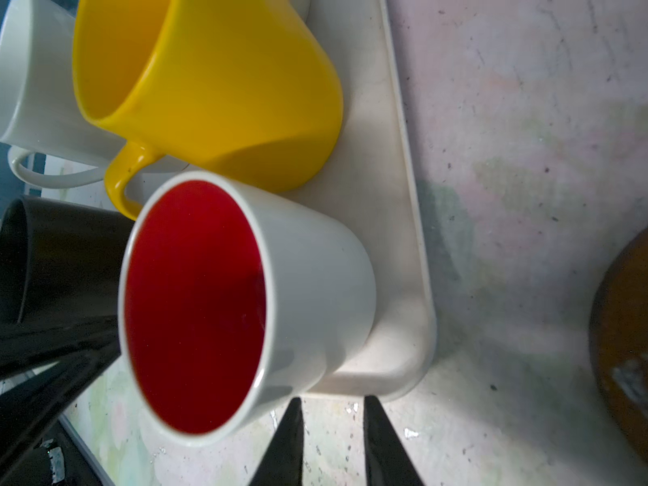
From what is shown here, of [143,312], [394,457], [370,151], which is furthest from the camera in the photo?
[370,151]

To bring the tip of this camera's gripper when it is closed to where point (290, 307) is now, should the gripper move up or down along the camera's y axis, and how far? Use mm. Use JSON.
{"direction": "up", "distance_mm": 36}

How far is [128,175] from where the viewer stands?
12.1cm

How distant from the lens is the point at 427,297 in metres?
0.132

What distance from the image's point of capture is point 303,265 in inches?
3.48

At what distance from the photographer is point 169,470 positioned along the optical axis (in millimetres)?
227

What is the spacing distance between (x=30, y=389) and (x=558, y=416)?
0.203 m

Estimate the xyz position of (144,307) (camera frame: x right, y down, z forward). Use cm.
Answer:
(-7.4, 2.5, 11.2)

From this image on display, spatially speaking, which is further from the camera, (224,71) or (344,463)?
(344,463)

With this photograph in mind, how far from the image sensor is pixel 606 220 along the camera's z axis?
10.2 cm

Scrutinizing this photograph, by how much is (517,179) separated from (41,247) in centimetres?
22.7

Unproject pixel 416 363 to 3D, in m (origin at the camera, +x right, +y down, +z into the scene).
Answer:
(0.046, 0.055, 0.133)

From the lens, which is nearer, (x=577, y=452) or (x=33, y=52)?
(x=577, y=452)

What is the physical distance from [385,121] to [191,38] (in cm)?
10.1

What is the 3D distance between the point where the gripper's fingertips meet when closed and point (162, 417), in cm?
5.8

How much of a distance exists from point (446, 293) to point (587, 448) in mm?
70

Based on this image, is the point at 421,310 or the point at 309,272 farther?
the point at 421,310

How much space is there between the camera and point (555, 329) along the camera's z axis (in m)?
0.106

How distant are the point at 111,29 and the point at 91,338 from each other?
0.124 m

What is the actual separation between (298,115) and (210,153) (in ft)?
0.138

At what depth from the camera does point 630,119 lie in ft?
0.331

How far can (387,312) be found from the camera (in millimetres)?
142

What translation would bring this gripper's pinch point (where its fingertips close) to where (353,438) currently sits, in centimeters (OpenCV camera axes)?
(1.5, 4.6, 5.2)

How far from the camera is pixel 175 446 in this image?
0.226 metres

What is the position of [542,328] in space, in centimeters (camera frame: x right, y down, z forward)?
(8.8, 3.2, 10.8)

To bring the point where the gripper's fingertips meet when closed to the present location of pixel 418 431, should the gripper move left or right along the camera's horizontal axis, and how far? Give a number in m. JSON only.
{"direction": "right", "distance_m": 0.044}

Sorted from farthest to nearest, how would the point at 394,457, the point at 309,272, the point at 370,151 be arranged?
the point at 370,151 → the point at 309,272 → the point at 394,457
